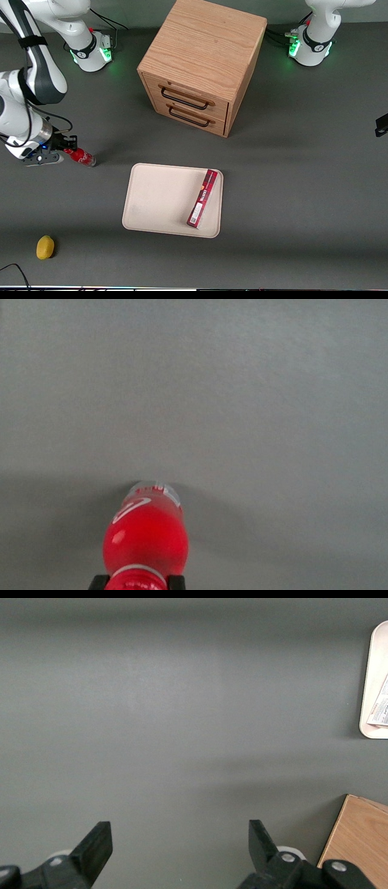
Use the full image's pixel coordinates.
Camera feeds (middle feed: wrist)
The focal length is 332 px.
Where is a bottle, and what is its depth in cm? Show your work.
Pixel: (145, 539)
Edges: (105, 566), (183, 568)
Size in the image = √((183 - 105)² + (568 - 566)²) = 78 px
True size ≈ 4.1 cm
Depth = focal length × true size / size in the image = 332 × 4.1 / 78 = 17.5 cm
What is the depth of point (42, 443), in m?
0.316
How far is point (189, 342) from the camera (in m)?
0.298
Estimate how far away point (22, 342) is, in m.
0.301
